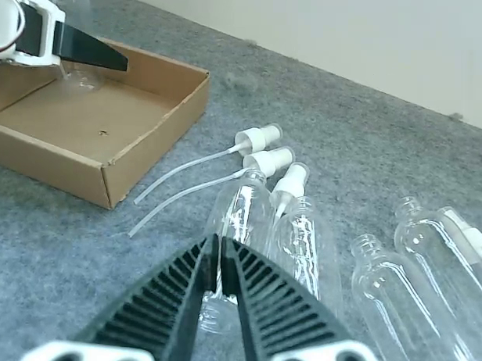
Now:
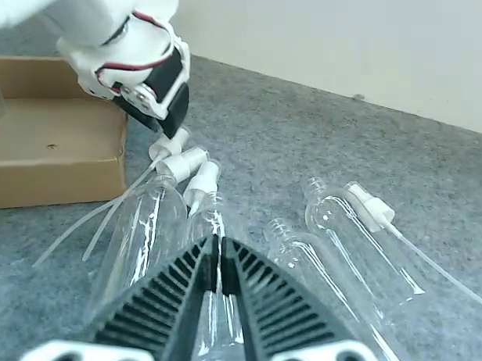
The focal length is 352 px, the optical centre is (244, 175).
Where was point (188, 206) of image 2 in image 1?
[275, 207]
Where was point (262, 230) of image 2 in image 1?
[347, 244]
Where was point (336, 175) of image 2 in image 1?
[427, 197]
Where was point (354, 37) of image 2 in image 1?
[462, 53]
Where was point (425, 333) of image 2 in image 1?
out of view
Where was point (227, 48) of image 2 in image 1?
[320, 51]
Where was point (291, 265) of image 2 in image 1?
[376, 284]
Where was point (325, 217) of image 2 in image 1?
[415, 240]
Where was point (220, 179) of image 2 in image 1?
[306, 184]
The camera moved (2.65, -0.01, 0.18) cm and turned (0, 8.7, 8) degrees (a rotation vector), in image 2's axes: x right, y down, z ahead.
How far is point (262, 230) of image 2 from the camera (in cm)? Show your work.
Same point in image 1: (347, 244)
Lens distortion: small
With the camera's turn undone = (347, 244) rotated by (0, -8.7, -8) degrees = (299, 231)
Disparity in x = 299 − 262 = 37 px
Pixels from centre = 299 − 244 = 55 px
Depth = (focal length × move right − pixels from centre × move ahead) ÷ disparity = (352 × 2.65 − 55 × 0.18) ÷ 37 = (932.8 − 9.9) ÷ 37 = 922.9 ÷ 37 = 24.9 cm
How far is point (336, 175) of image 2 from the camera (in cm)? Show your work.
Same point in image 1: (427, 197)
Lens distortion: small
With the camera's turn undone = (427, 197) rotated by (0, -8.7, -8) degrees = (365, 175)
Disparity in x = 365 − 336 = 29 px
Pixels from centre = 365 − 244 = 121 px
Depth = (focal length × move right − pixels from centre × move ahead) ÷ disparity = (352 × 2.65 − 121 × 0.18) ÷ 29 = (932.8 − 21.78) ÷ 29 = 911.02 ÷ 29 = 31.4 cm
